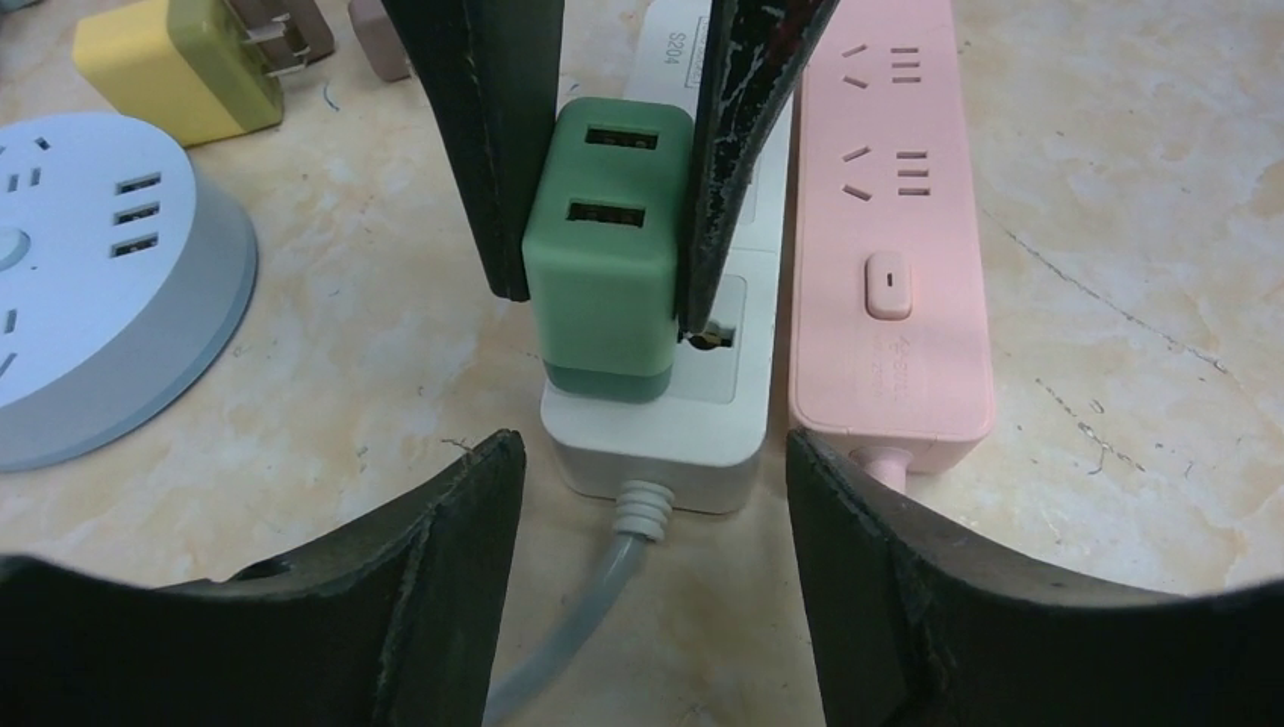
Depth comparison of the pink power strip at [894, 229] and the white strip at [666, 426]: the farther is the pink power strip.
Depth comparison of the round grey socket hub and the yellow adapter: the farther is the yellow adapter.
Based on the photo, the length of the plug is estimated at 48 millimeters.
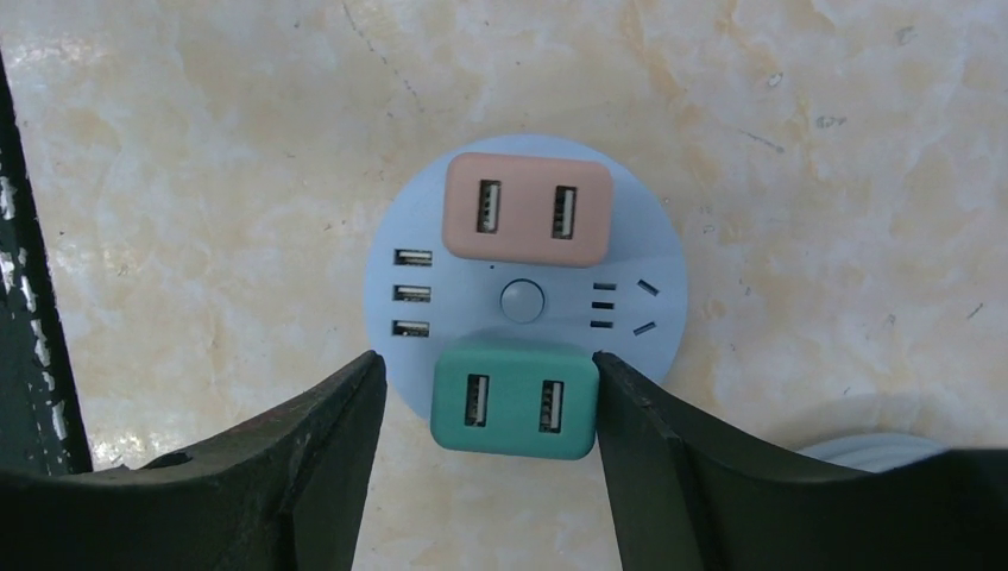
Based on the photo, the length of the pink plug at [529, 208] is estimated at 39 millimeters.
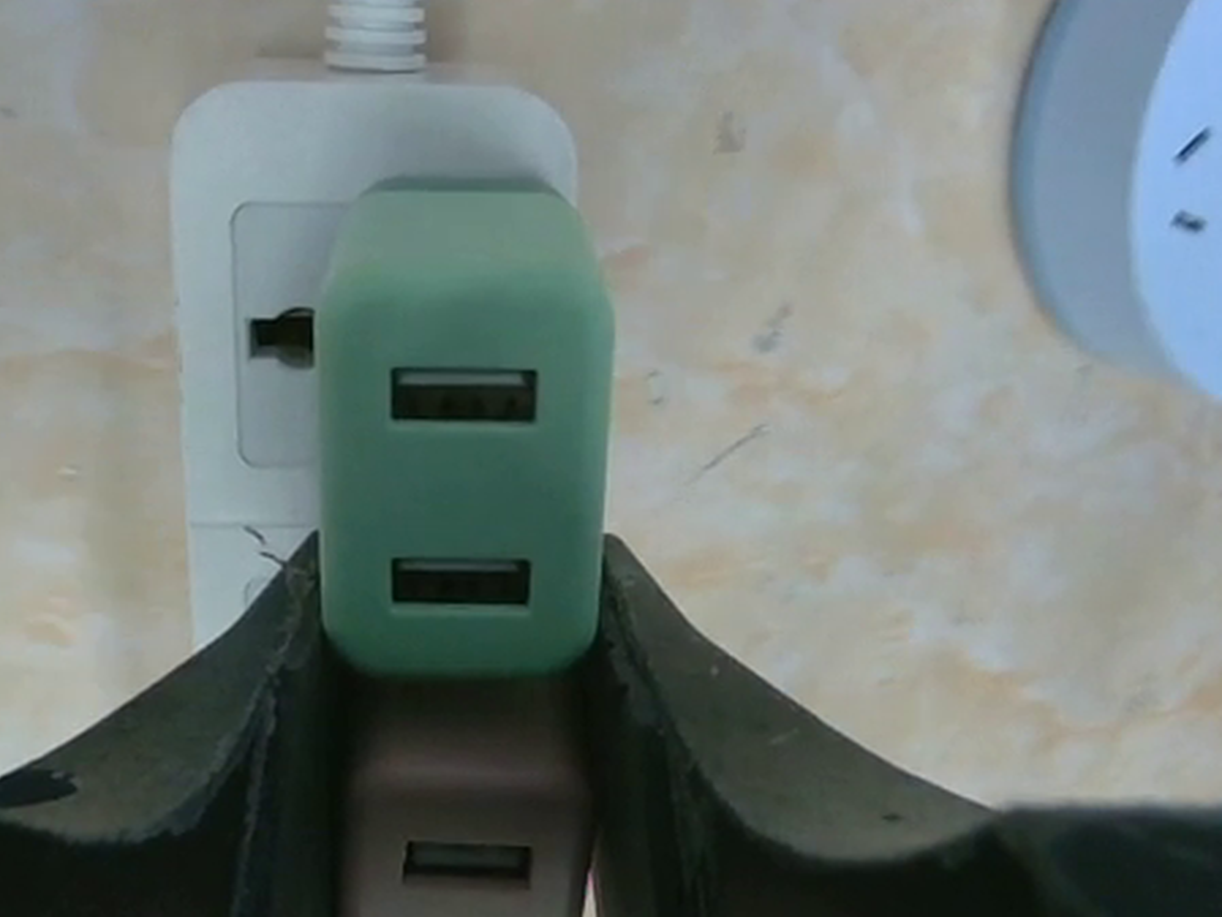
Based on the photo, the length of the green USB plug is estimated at 49 millimeters.
